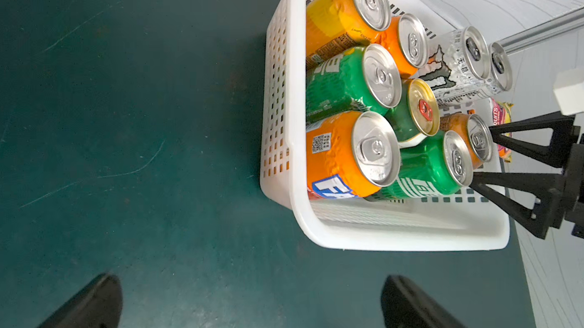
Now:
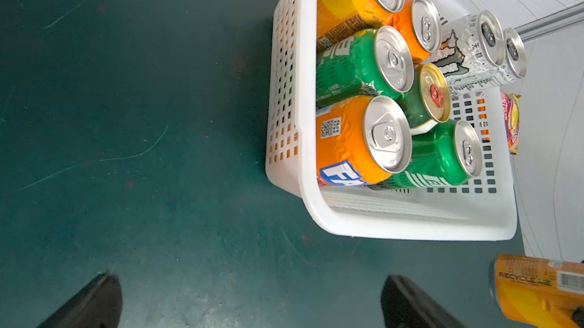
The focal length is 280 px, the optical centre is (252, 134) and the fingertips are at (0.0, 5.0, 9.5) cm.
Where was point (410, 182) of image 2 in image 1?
[403, 192]
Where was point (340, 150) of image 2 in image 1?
[330, 164]
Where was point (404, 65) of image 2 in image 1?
[392, 81]
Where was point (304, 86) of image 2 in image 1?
[295, 103]
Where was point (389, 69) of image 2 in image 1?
[377, 86]
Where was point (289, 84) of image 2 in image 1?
[281, 99]
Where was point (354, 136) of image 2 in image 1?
[343, 151]
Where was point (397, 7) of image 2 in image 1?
[384, 25]
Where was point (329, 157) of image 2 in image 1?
[320, 172]
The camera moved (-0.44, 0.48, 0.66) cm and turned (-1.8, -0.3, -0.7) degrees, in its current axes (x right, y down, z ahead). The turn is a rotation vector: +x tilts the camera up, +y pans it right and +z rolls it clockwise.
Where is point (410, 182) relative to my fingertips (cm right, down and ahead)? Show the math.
Same point in image 1: (403, 192)
Lens distortion: small
Corrected for the turn = (403, 192) rotated by (1.8, 0.3, 0.7) degrees = (403, 185)
Shift in x = 403 − 410 = -7 px, too small to triangulate
Depth ≈ 29.7 cm
Right of the camera ≈ 16.8 cm
Down from the camera ≈ 4.8 cm
Offset = (right, down, depth) − fingertips = (16.8, 4.8, 29.7) − (0.0, 5.0, 9.5) = (16.8, -0.2, 20.2) cm
If I closed now, would that point be between the fingertips? no
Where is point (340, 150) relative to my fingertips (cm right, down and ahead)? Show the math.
Same point in image 1: (330, 164)
Lens distortion: small
Corrected for the turn = (330, 164) rotated by (1.8, 0.3, 0.7) degrees = (331, 156)
Shift in x = 331 − 340 = -9 px, too small to triangulate
Depth ≈ 20.0 cm
Right of the camera = (x − centre x) × depth / focal length = (340 − 252) × 20.0 / 280 = 6.3 cm
Down from the camera = (y − centre y) × depth / focal length = (150 − 134) × 20.0 / 280 = 1.1 cm
Offset = (right, down, depth) − fingertips = (6.3, 1.1, 20.0) − (0.0, 5.0, 9.5) = (6.3, -3.9, 10.5) cm
If I closed now, would that point be between the fingertips? no
